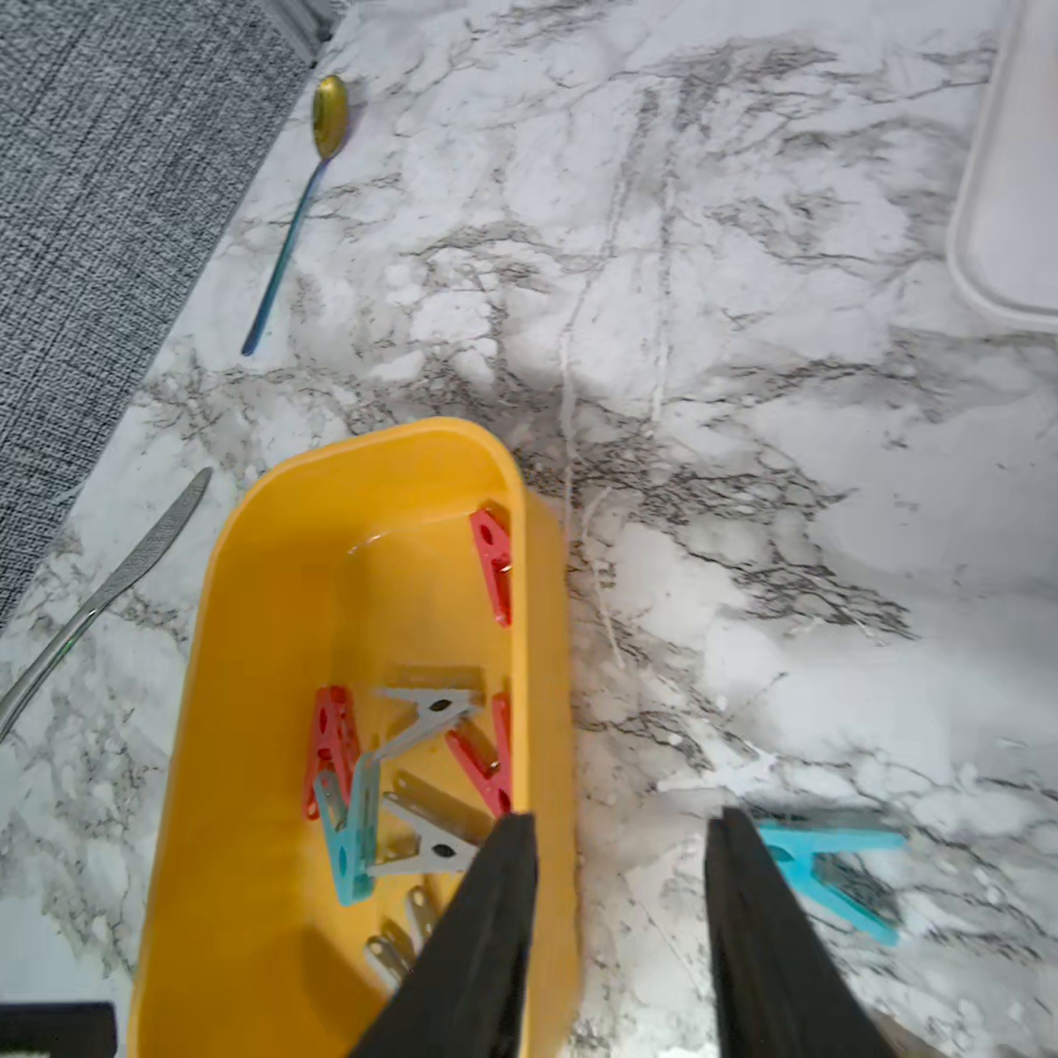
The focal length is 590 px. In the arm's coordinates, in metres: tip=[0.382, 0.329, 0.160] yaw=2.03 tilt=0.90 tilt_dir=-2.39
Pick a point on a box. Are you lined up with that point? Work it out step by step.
Box: at (306, 550)
Where the gripper would land, going straight down: (755, 804)
Error right in the image ≈ -0.211 m
Error up in the image ≈ 0.105 m
Image right, in the arm's axes = (cos(yaw), sin(yaw)) = (cos(2.03), sin(2.03)) = (-0.443, 0.896)
Image up, in the arm's axes = (-sin(yaw), cos(yaw)) = (-0.896, -0.443)
Move = error right × image right + error up × image up = -0.211 × (-0.443, 0.896) + 0.105 × (-0.896, -0.443) = (-0.001, -0.236) m
New position = tip + move = (0.382, 0.329) + (-0.001, -0.236) = (0.381, 0.093) m
Distance to move = √((-0.001)² + (-0.236)²) = 0.236 m
Lined up (within 0.02 m)? 0.236 ≥ 0.02, so no
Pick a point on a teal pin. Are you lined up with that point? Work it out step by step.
Teal pin: at (803, 851)
Where the gripper would land, going straight down: (755, 804)
Error right in the image ≈ 0.016 m
Error up in the image ≈ -0.012 m
Image right, in the arm's axes = (cos(yaw), sin(yaw)) = (cos(2.03), sin(2.03)) = (-0.443, 0.896)
Image up, in the arm's axes = (-sin(yaw), cos(yaw)) = (-0.896, -0.443)
Move = error right × image right + error up × image up = 0.016 × (-0.443, 0.896) + (-0.012) × (-0.896, -0.443) = (0.004, 0.020) m
New position = tip + move = (0.382, 0.329) + (0.004, 0.020) = (0.386, 0.349) m
Distance to move = √(0.004² + 0.020²) = 0.02040 m
Lined up (within 0.02 m)? 0.02040 ≥ 0.02, so no
